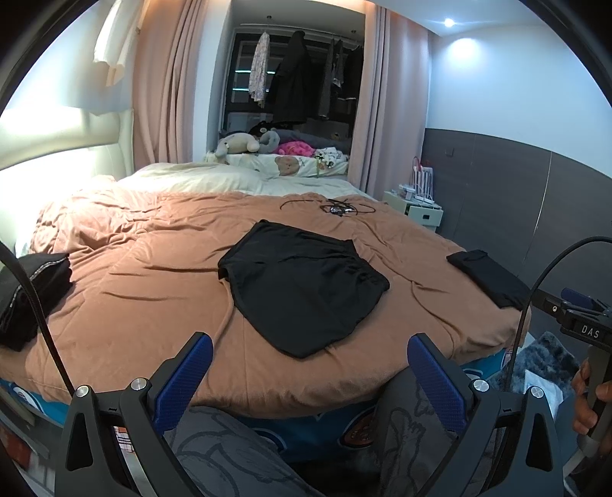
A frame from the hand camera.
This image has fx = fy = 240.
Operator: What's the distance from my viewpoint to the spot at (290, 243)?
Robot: around 0.65 meters
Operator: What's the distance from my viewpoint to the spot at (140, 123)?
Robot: around 1.17 meters
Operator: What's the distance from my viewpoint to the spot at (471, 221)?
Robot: around 1.43 meters
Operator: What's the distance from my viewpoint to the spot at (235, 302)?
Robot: around 0.42 meters
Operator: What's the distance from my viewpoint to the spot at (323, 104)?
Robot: around 1.74 meters
